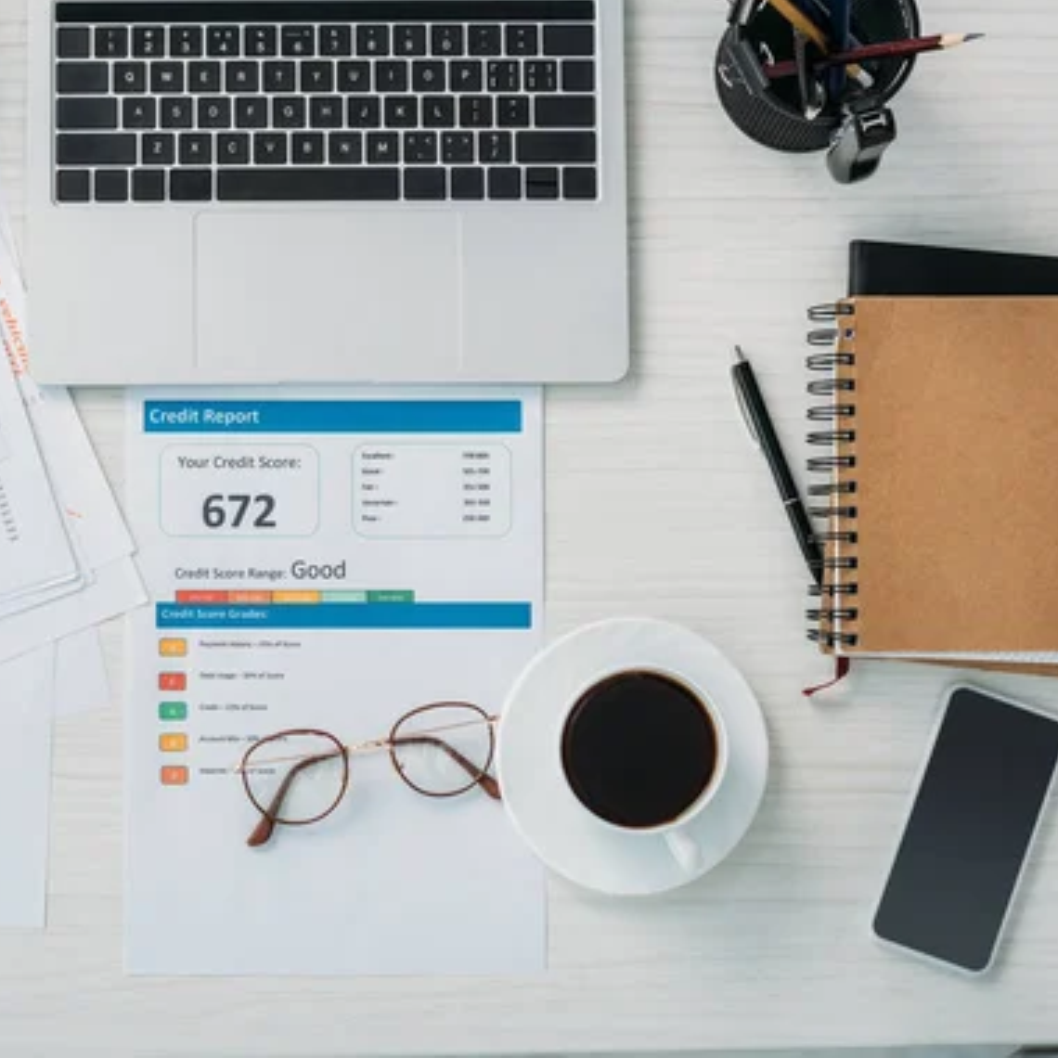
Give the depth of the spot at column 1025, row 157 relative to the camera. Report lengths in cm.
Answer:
111.8
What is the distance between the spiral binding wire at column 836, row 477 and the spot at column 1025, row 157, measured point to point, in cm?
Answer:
19.7
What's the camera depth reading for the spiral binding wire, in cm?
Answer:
108.8
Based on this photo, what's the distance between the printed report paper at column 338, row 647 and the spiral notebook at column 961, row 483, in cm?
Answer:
31.9
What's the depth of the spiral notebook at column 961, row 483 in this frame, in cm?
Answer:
107.8
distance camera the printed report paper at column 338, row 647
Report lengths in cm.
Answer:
110.6
